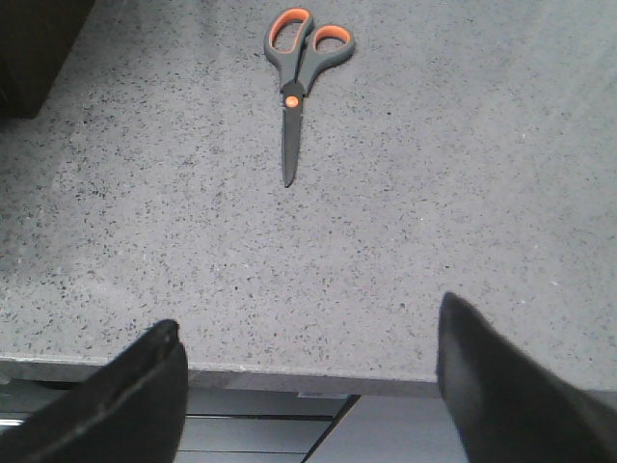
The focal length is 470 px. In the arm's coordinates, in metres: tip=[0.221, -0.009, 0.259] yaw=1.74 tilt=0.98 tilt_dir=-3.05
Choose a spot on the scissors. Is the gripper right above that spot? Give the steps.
Scissors: pixel (299, 65)
Going straight down, the gripper lands at: (288, 459)
Error right in the picture ≈ 0.007 m
Error up in the picture ≈ 0.300 m
Picture right, in the arm's axes = (cos(yaw), sin(yaw)) = (cos(1.74), sin(1.74)) = (-0.168, 0.986)
Picture up, in the arm's axes = (-sin(yaw), cos(yaw)) = (-0.986, -0.168)
Move = error right × picture right + error up × picture up = 0.007 × (-0.168, 0.986) + 0.300 × (-0.986, -0.168) = (-0.297, -0.043) m
Goal = tip + move = (0.221, -0.009) + (-0.297, -0.043) = (-0.076, -0.052) m
Distance to move = √((-0.297)² + (-0.043)²) = 0.300 m
Lined up (within 0.02 m)? 0.300 ≥ 0.02, so no
